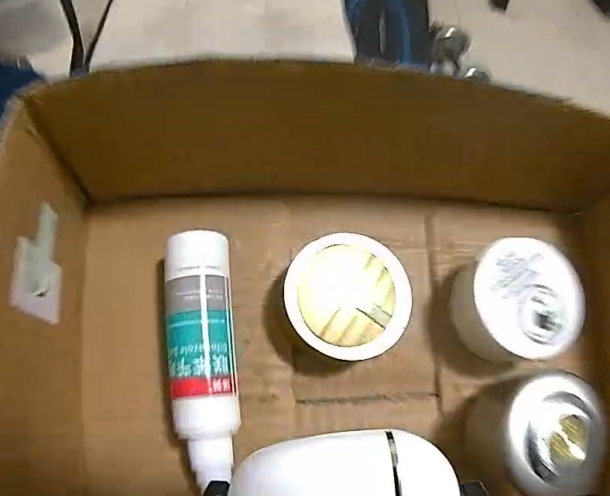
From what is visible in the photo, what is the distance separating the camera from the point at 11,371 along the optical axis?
161mm

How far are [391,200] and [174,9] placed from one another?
649mm

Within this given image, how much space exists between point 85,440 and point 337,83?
214 millimetres

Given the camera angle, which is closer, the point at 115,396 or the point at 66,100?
the point at 66,100

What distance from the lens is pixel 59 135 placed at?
198mm

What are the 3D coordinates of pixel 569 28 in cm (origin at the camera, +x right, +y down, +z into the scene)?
(95.9, -91.5, 149.3)

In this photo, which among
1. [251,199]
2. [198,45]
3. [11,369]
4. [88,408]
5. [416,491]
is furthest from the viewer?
[198,45]

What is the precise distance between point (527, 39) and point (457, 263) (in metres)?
1.51

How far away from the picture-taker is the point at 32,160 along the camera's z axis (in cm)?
18.6

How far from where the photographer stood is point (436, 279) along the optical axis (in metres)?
0.27

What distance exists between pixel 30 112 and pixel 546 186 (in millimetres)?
279

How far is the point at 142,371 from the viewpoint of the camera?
0.24m

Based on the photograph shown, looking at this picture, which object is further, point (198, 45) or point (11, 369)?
point (198, 45)

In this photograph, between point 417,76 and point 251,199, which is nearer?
point 417,76

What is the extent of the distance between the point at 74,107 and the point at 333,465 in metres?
0.18

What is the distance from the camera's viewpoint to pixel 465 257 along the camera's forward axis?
0.28 metres

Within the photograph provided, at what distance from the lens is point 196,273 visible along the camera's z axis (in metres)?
0.22

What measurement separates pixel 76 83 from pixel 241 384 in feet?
0.55

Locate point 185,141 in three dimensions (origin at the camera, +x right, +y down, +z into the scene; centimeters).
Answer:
(-5.7, -5.3, 22.2)

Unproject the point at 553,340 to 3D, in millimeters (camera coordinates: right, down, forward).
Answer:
(132, 44, 225)

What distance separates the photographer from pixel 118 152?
221mm

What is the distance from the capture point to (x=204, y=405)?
204 mm

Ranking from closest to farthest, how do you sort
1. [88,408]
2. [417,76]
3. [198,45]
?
[417,76]
[88,408]
[198,45]
